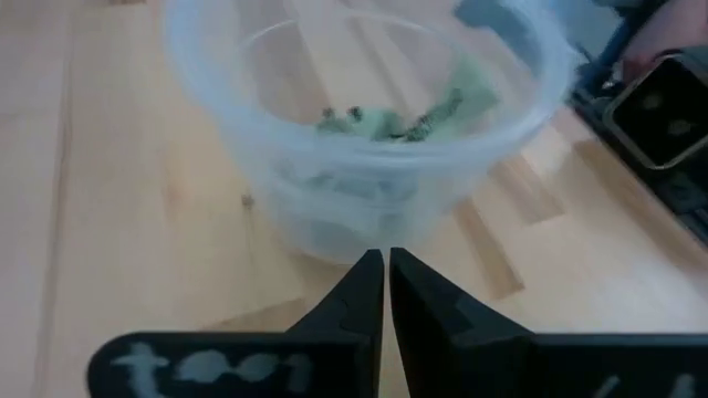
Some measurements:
(1) Give an estimate of the distance between the point at x=104, y=362 and the point at x=86, y=63. Measure in cm. Number only.
Solution: 25.8
(2) Guess how far the point at x=439, y=16 is from the lens. Measure in cm. Number only.
Solution: 26.5
(3) From the camera's point of view, is the point at x=441, y=292 more than 10 cm away? Yes or no?
Solution: No.
(4) I'd like the distance from the camera to the point at x=10, y=155. Measure in cm. Number only.
Solution: 17.7
